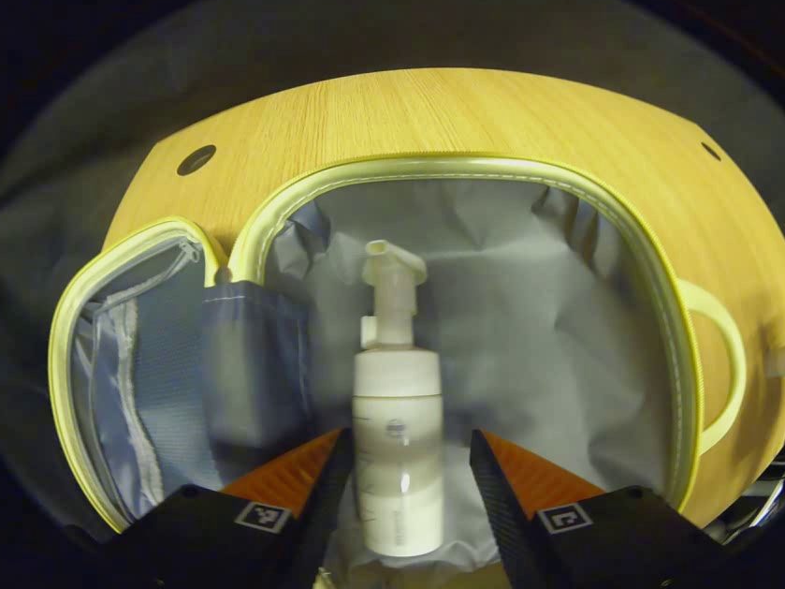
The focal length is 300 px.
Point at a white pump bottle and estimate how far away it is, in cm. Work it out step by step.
Position in the image: (397, 369)
Endpoints: (353, 398), (440, 397)
Size in the image = √((440 - 353)² + (398 - 397)²) = 87 px
Physical size ≈ 3.9 cm
Distance from the camera = focal length · physical size / size in the image = 300 · 3.9 / 87 = 13.4 cm
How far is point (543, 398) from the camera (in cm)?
16.5
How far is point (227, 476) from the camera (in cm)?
10.0
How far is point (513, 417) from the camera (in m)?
0.163
